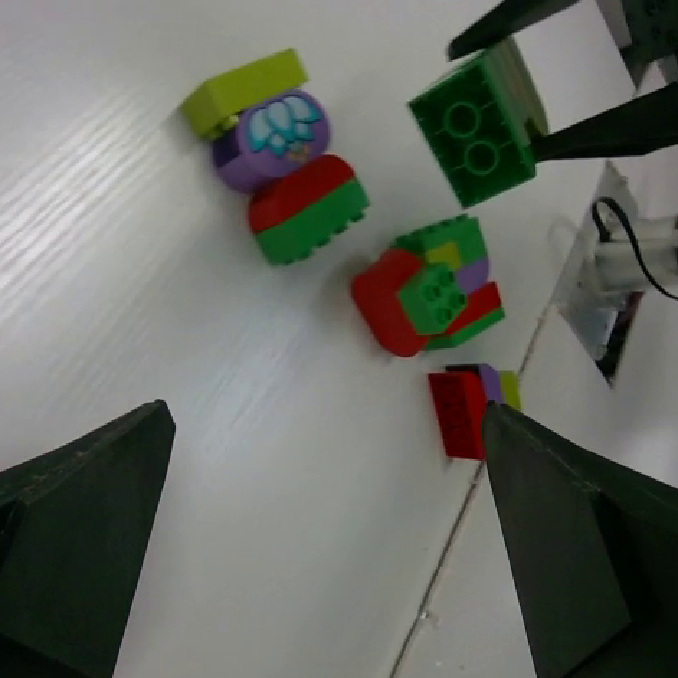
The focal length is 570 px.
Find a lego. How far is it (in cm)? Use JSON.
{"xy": [210, 108], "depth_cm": 27.9}
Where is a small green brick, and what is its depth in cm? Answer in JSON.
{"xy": [432, 298], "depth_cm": 32.1}
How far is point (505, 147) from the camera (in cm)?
21.0
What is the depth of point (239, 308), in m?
0.309
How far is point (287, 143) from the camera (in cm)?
29.9
